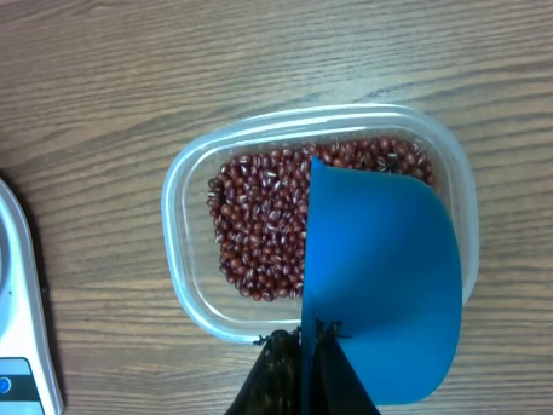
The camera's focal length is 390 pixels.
The surface at (499, 269) and the surface at (105, 111): which one is nearer to the camera?
[A] the surface at (499, 269)
[B] the surface at (105, 111)
=> [A]
Out of the surface at (395, 309) and the surface at (300, 69), which one is the farther away?
[A] the surface at (300, 69)
[B] the surface at (395, 309)
=> [A]
Between the surface at (134, 185) and the surface at (482, 324), which is at greater depth?
[A] the surface at (134, 185)
[B] the surface at (482, 324)
=> [A]
